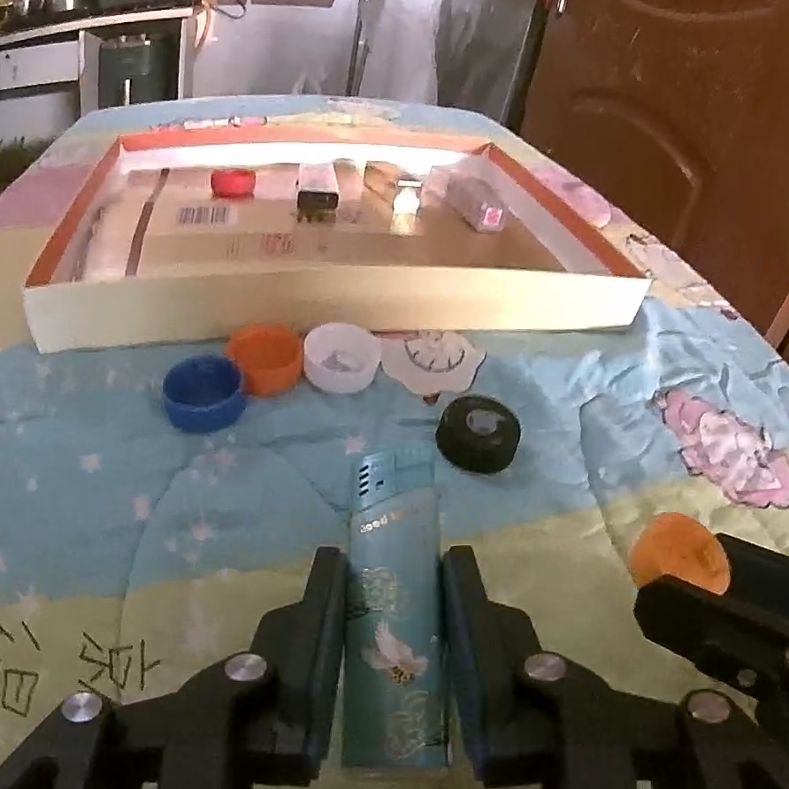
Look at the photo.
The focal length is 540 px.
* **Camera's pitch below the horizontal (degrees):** 42
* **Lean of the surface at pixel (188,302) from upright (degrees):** 1
